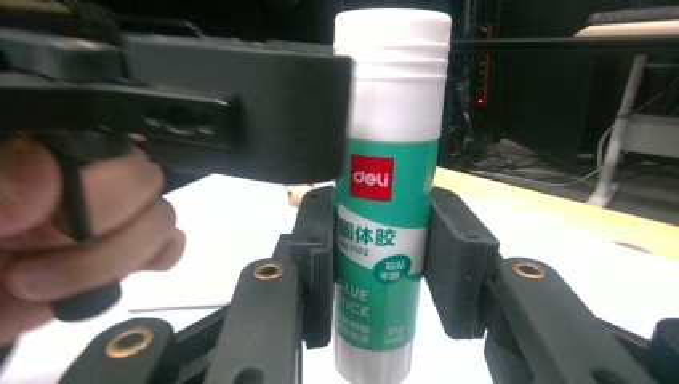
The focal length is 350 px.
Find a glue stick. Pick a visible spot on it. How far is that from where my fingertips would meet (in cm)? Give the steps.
Where the fingertips would meet: pixel (368, 212), depth ≈ 11.2 cm
Glue stick: pixel (394, 39), depth ≈ 6.5 cm
Ahead = object depth - fingertip depth = 6.5 - 11.2 = -4.7 cm
Right of the fingertips ≈ 0.1 cm
Down from the fingertips ≈ -3.5 cm
Total distance = √(ahead² + right² + down²) = √((-4.7)² + 0.1² + (-3.5)²) = 5.9 cm
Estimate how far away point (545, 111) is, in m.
1.69
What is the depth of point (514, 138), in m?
1.96
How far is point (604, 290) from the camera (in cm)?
29.1
